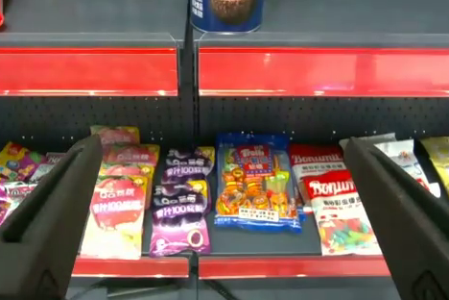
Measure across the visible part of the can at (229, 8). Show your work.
Actual size ≈ 6.1 cm
Edges: (191, 8), (262, 8)
Size in pixels = 262 - 191 = 71 px
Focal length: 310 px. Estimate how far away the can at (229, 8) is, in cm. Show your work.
Depth = focal length · actual size / size in pixels = 310 · 6.1 / 71 = 26.6 cm
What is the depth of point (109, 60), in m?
0.265
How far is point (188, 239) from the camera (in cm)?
57.4
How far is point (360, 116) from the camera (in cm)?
72.0
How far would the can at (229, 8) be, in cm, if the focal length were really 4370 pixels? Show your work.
Depth = focal length · actual size / size in pixels = 4370 · 6.1 / 71 = 375.5 cm
